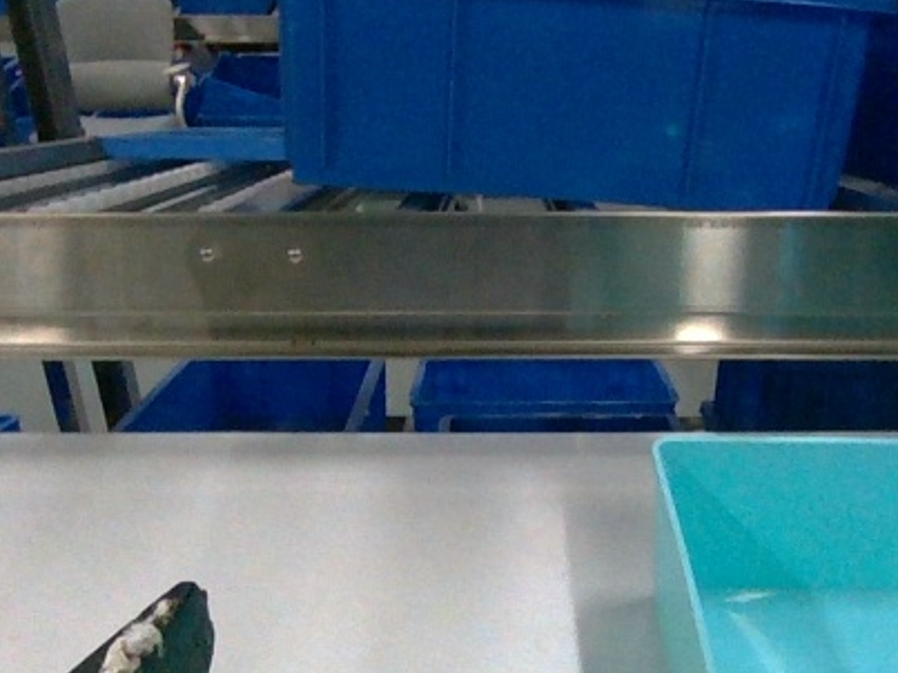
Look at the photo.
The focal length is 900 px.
left or right for the bin at column 694, row 611
Return JSON. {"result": "right"}
How far forward is the bin at column 694, row 611, measured from the fingertips along where the gripper points? Give it in cm. Return JSON. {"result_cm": 18.9}
wrist view, fingers at the bin at column 694, row 611, up or down? Return JSON. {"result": "down"}
